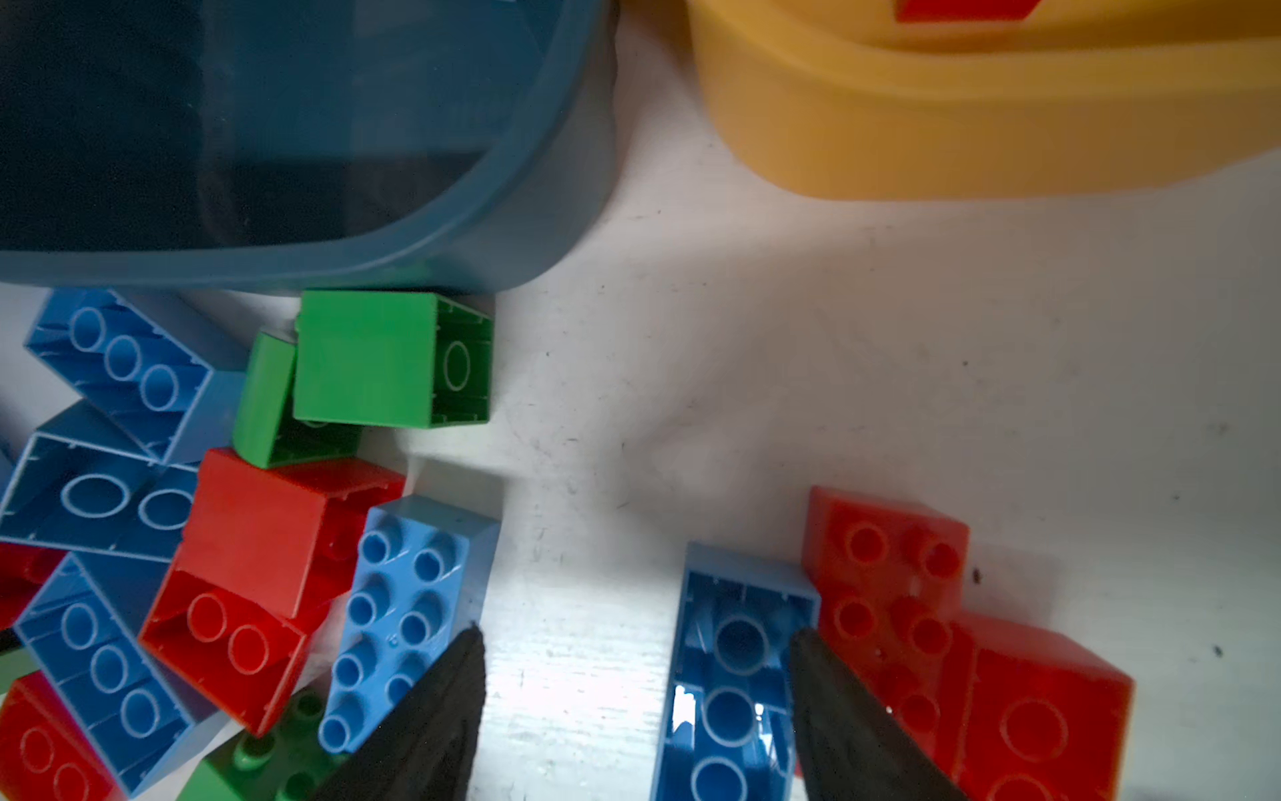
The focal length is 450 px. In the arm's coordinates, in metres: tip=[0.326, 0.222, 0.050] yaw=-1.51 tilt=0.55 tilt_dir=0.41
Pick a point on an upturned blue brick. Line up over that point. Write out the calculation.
Upturned blue brick: at (734, 645)
Where the gripper would land: (660, 583)
Offset right in the picture ≈ 0.021 m
Offset up in the picture ≈ -0.007 m
Picture right, in the arm's axes = (cos(yaw), sin(yaw)) = (cos(-1.51), sin(-1.51)) = (0.061, -0.998)
Picture up, in the arm's axes = (-sin(yaw), cos(yaw)) = (0.998, 0.061)
Move = offset right × picture right + offset up × picture up = 0.021 × (0.061, -0.998) + (-0.007) × (0.998, 0.061) = (-0.006, -0.021) m
New position = tip + move = (0.326, 0.222) + (-0.006, -0.021) = (0.320, 0.201) m
Length of the move = √((-0.006)² + (-0.021)²) = 0.022 m
Lined up before the move (within 0.02 m)? 0.022 ≥ 0.02, so no
